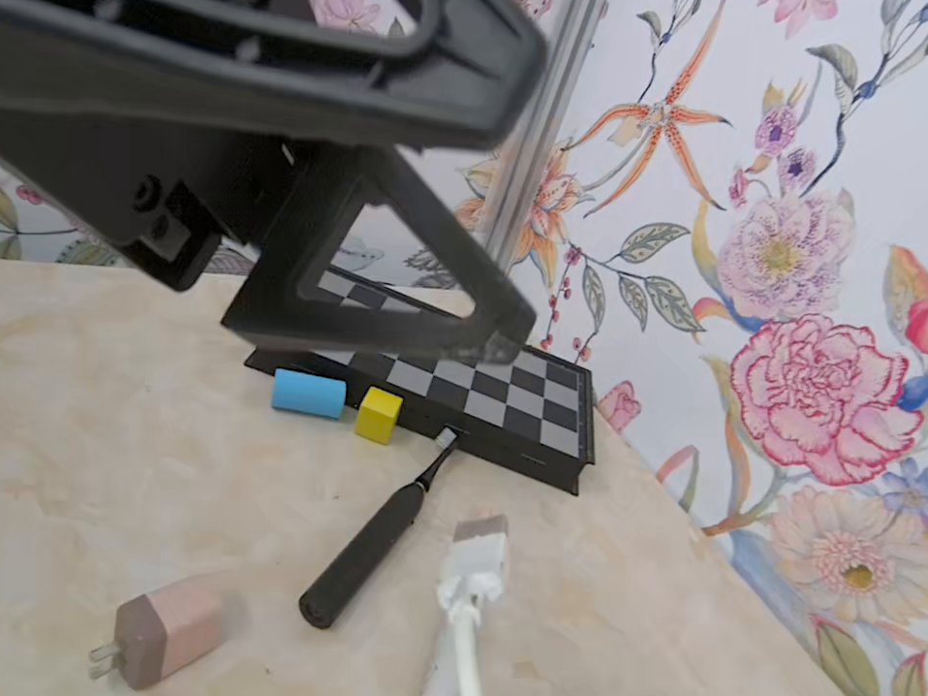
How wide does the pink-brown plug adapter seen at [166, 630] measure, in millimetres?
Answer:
40 mm
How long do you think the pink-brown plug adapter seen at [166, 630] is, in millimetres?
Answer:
74 mm
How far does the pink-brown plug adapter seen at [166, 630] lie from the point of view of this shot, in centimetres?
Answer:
32.2 cm
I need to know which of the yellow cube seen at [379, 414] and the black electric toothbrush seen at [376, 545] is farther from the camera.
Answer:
The yellow cube
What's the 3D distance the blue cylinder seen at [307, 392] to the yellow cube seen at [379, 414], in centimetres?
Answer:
6.0 cm
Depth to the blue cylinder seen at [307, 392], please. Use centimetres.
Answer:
52.7 cm
